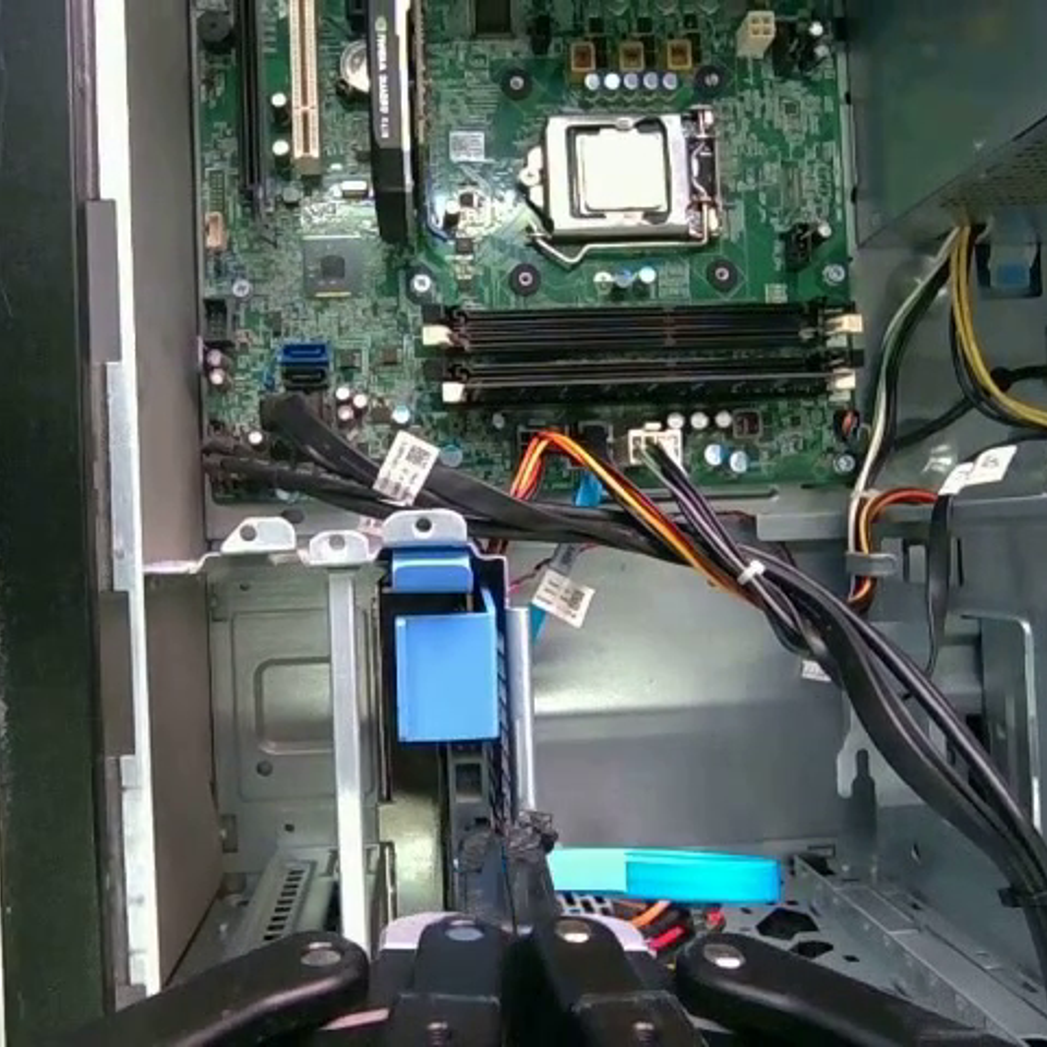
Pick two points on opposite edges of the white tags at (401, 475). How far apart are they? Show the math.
True span ≈ 2.1 cm
Edge pixels: (389, 498), (421, 438)
Span in pixels = √((421 − 389)² + (498 − 438)²) = 68 px
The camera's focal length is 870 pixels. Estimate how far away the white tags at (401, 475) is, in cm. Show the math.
Distance = focal length × true span / span in pixels = 870 × 2.1 / 68 = 26.9 cm
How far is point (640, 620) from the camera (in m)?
0.340
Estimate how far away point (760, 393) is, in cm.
32.1
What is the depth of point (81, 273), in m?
0.162
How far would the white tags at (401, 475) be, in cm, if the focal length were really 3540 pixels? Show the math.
Distance = focal length × true span / span in pixels = 3540 × 2.1 / 68 = 109.3 cm
